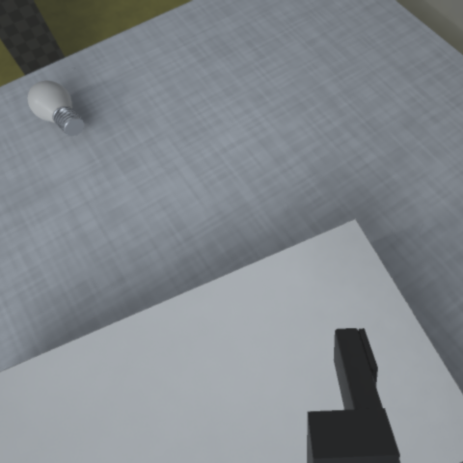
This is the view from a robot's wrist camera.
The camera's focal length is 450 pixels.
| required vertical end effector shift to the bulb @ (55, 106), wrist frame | 3.0 centimeters up. |
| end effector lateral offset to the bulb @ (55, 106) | 21.1 centimeters to the left. |
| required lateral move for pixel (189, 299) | Left. |
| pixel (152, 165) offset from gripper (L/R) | 14.0 centimeters to the left. |
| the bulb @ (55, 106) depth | 33.9 centimeters. |
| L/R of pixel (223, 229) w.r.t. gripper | Left. |
